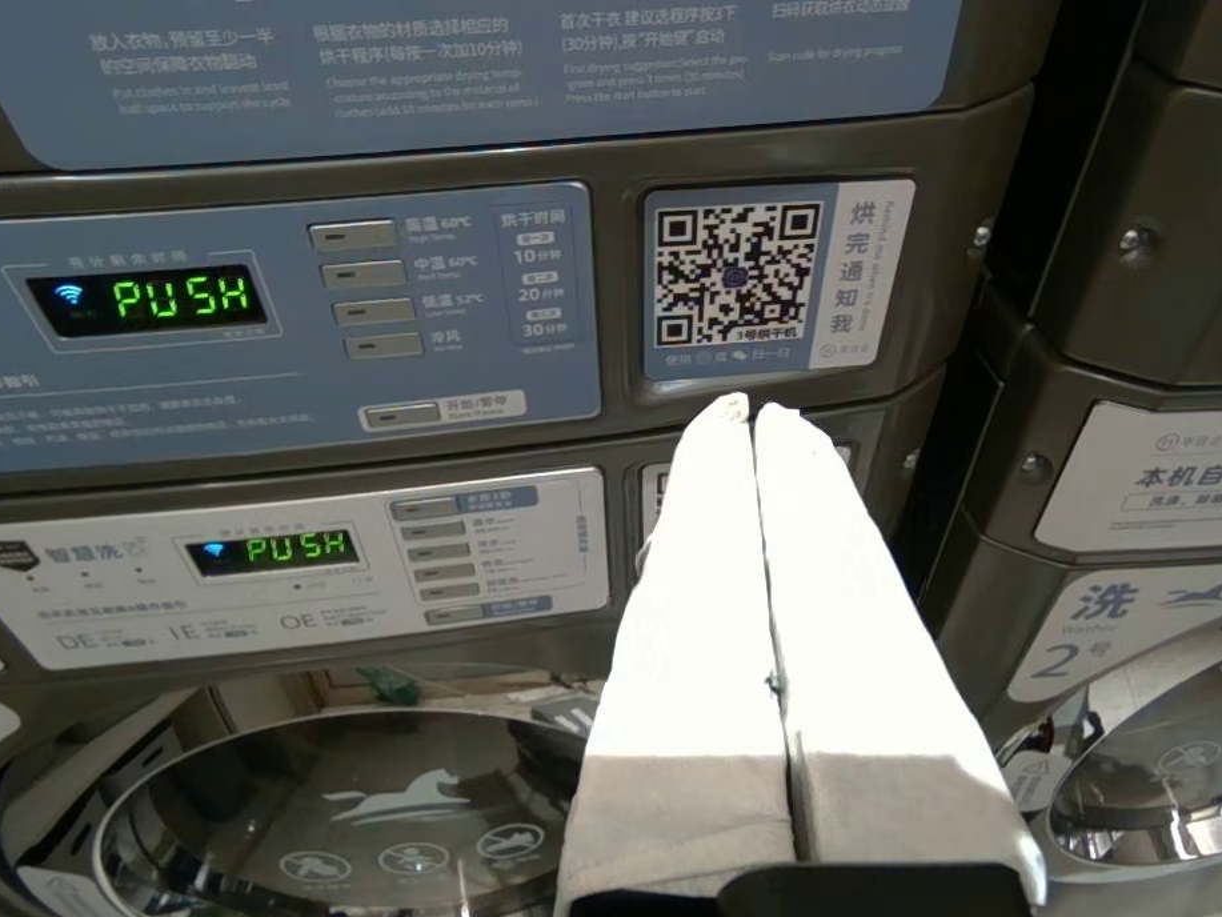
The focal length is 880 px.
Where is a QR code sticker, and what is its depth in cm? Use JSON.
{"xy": [732, 251], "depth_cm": 32.9}
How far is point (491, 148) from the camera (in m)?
0.279
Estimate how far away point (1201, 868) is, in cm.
94.8
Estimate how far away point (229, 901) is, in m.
0.712
